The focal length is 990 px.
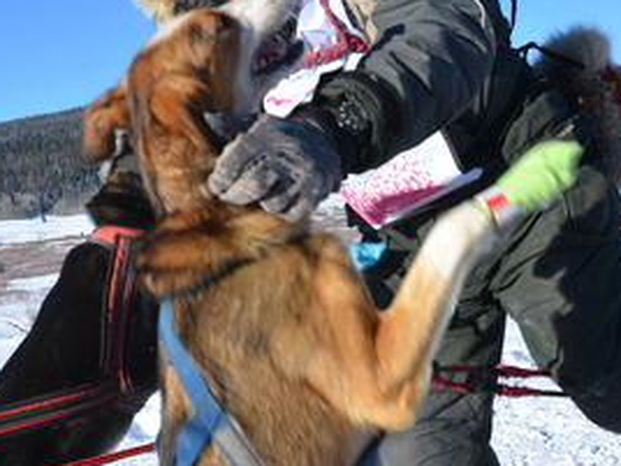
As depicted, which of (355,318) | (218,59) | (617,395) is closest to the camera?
(355,318)

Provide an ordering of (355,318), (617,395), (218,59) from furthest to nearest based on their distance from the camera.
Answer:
(617,395) → (218,59) → (355,318)

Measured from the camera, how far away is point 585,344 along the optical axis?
8.92 feet

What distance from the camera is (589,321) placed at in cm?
270

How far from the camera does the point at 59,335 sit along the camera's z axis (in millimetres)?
3206

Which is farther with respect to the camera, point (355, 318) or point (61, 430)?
point (61, 430)

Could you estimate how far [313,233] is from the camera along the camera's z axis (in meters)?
2.09

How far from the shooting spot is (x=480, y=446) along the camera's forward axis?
9.97 feet

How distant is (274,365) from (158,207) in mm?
523

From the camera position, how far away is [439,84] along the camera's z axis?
209cm

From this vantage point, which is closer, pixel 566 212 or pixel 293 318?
pixel 293 318

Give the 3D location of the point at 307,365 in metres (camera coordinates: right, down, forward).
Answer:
(-0.01, 0.27, 1.99)

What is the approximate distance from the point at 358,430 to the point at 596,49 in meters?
1.48

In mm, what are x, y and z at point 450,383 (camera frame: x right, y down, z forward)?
(415, 449, 2968)

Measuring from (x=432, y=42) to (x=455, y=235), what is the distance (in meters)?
0.46

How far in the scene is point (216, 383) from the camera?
2.03 m

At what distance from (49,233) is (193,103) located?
173 ft

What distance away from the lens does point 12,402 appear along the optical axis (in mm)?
3043

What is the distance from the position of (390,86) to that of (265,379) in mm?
641

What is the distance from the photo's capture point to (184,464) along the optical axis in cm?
202

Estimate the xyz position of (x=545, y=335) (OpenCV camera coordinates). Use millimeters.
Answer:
(635, 278, 2726)

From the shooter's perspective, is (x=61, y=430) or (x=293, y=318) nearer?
(x=293, y=318)

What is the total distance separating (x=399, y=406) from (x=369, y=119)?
0.56 meters
